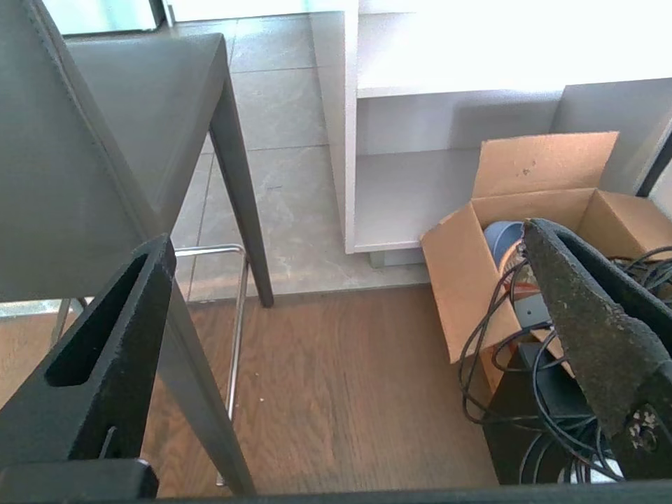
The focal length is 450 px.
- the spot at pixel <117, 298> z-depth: 91 millimeters
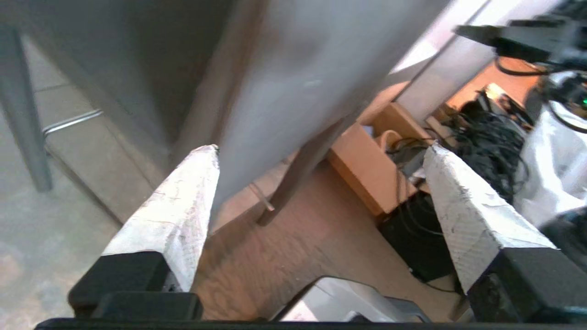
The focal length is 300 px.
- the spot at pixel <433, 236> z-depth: 922 millimeters
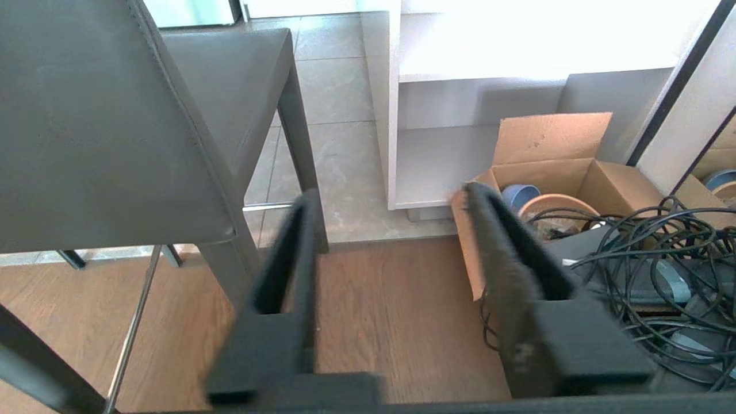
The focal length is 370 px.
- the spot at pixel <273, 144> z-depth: 1324 millimeters
